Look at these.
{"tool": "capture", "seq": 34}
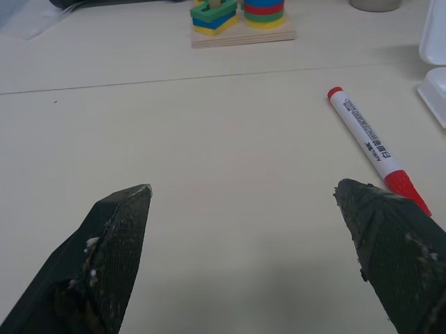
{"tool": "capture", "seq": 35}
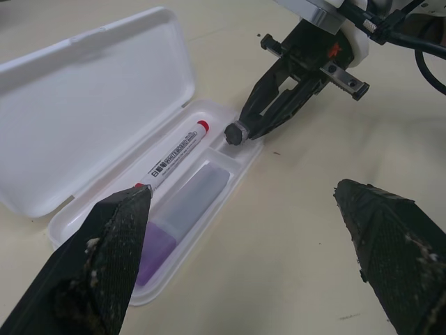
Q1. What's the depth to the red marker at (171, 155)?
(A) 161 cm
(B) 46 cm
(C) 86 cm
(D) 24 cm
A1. D

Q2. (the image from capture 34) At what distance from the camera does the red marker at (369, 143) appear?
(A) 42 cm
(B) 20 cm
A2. B

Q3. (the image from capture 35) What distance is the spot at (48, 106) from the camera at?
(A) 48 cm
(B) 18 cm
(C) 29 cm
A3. B

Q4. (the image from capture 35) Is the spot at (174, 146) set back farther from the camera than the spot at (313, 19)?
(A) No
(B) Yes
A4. B

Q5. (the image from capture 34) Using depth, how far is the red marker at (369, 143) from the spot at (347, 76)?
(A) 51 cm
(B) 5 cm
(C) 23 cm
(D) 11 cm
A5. D

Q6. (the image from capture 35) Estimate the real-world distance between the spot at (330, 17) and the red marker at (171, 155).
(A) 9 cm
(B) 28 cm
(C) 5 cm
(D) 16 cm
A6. D

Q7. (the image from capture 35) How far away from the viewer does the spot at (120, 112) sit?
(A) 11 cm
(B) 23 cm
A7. B

